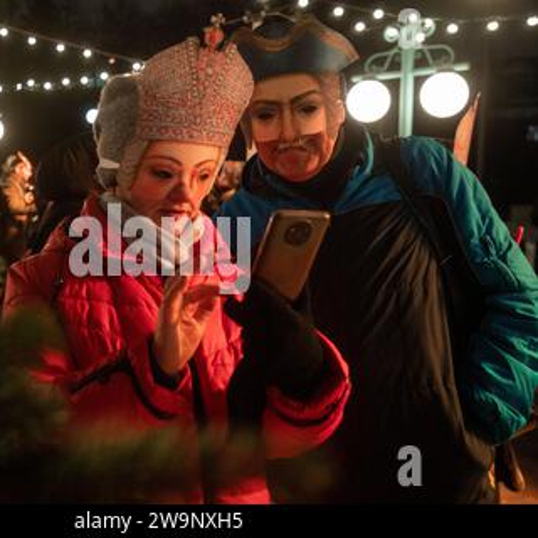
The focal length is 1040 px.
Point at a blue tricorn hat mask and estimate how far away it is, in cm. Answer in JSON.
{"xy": [293, 47], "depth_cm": 232.2}
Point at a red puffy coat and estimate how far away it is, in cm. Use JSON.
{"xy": [135, 387], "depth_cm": 184.3}
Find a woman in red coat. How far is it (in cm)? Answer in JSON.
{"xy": [174, 311], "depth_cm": 181.0}
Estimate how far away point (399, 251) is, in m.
2.274
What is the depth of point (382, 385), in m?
2.247
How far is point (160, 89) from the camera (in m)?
2.042
